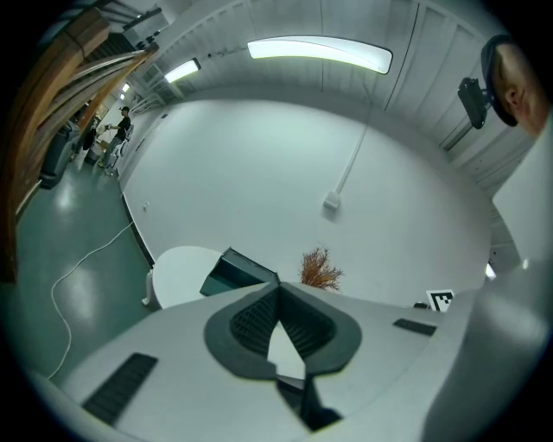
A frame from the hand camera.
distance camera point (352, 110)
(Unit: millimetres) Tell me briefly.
Point (352, 110) has a depth from the camera of 914 millimetres.

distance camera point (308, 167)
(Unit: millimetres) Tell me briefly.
Point (308, 167) has a depth from the camera of 854 millimetres.

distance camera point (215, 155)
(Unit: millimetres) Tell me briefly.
Point (215, 155) has a depth from the camera of 1056 millimetres.

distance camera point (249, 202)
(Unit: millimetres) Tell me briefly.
Point (249, 202) has a depth from the camera of 878 millimetres.

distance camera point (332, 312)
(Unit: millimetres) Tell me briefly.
Point (332, 312) has a depth from the camera of 62 millimetres.

